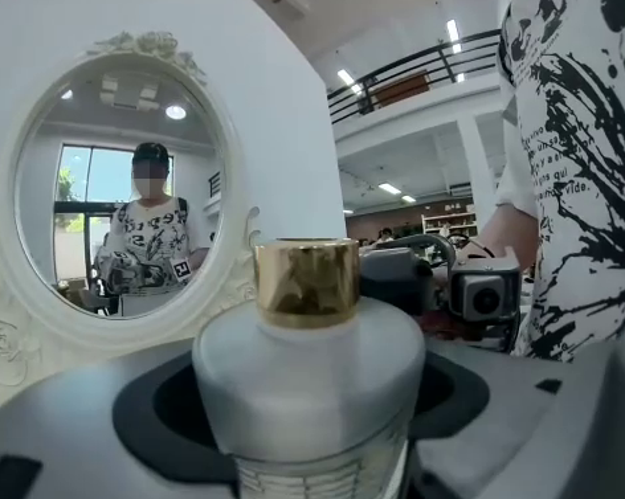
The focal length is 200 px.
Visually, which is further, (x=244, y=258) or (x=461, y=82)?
(x=461, y=82)

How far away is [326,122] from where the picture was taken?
0.973 m

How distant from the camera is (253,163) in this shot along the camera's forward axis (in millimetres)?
519

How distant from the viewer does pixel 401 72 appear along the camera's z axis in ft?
7.436

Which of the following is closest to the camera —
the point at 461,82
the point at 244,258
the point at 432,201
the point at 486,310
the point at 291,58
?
the point at 486,310

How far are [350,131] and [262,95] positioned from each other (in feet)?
8.628

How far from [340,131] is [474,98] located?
6.349ft

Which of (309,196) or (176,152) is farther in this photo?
(309,196)

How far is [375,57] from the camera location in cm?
278.4

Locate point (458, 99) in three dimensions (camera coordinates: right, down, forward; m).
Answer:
(1.809, -1.796, 1.748)

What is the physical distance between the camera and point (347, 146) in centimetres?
288.5

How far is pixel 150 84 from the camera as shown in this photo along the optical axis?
312mm

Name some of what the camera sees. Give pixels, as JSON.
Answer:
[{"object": "gold cap", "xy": [307, 285]}]

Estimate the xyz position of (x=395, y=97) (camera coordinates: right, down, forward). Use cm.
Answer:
(127.7, -229.6, 243.8)

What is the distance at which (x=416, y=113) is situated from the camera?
2125 millimetres

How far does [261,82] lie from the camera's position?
0.560 metres

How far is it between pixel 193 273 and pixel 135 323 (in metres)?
0.164

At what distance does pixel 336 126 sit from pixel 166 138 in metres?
3.128
